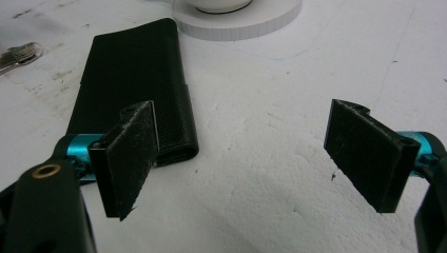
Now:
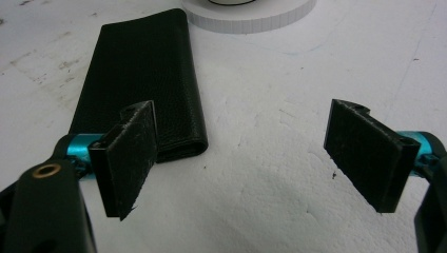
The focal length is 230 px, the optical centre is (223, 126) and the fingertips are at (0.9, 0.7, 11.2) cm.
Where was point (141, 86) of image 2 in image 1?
[134, 94]
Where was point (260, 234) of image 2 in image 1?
[250, 233]
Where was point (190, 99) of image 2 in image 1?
[180, 106]
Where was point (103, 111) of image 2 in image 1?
[97, 119]
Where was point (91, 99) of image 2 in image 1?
[85, 108]
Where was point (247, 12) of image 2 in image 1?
[234, 20]
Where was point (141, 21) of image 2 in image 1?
[132, 31]
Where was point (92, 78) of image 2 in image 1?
[86, 87]
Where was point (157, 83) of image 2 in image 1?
[149, 91]
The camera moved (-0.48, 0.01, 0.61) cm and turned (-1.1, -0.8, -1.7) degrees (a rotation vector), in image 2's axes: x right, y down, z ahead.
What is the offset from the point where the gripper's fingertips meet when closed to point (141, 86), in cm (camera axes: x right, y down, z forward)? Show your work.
Match in image 1: (134, 94)
Lens distortion: small
Without the rotation = (134, 94) rotated by (1.1, 0.8, 1.7) degrees = (138, 87)
Parallax in x = 138 - 141 = -3 px, too small to triangulate
Estimated depth ≈ 17.6 cm
Right of the camera = (x - centre x) × depth / focal length = (141 - 223) × 17.6 / 230 = -6.3 cm
Down from the camera = (y - centre y) × depth / focal length = (86 - 126) × 17.6 / 230 = -3.1 cm
Offset = (right, down, depth) - fingertips = (-6.3, -3.1, 17.6) - (0.9, 0.7, 11.2) = (-7.2, -3.8, 6.4) cm
If I closed now, would that point be between the fingertips? no
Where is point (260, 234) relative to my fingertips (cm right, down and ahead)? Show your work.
Match in image 1: (250, 233)
Lens distortion: small
Without the rotation = (250, 233) rotated by (1.1, 0.8, 1.7) degrees = (250, 229)
Parallax in x = 250 - 260 = -10 px
Pixels from centre = 250 - 223 = 27 px
Depth = (focal length × move right - pixels from centre × move ahead) / parallax = (230 × (-0.48) - 27 × 0.61) / (-10) = (-110.4 - 16.47) / (-10) = -126.87 / (-10) = 12.7 cm
Right of the camera = (x - centre x) × depth / focal length = (260 - 223) × 12.7 / 230 = 2.0 cm
Down from the camera = (y - centre y) × depth / focal length = (234 - 126) × 12.7 / 230 = 6.0 cm
Offset = (right, down, depth) - fingertips = (2.0, 6.0, 12.7) - (0.9, 0.7, 11.2) = (1.1, 5.3, 1.5) cm
If I closed now, would that point be between the fingertips? no
